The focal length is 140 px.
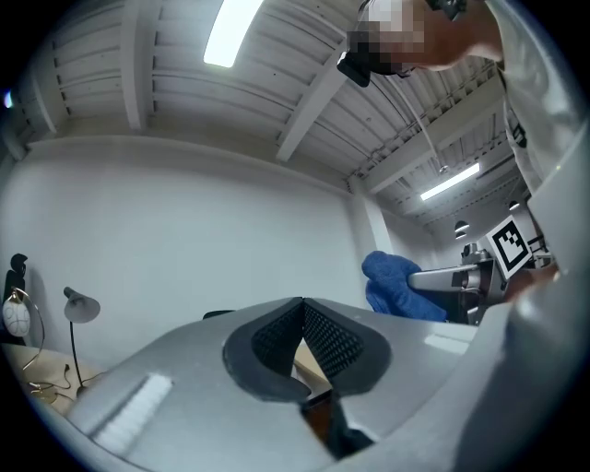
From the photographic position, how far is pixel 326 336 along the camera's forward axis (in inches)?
3.08
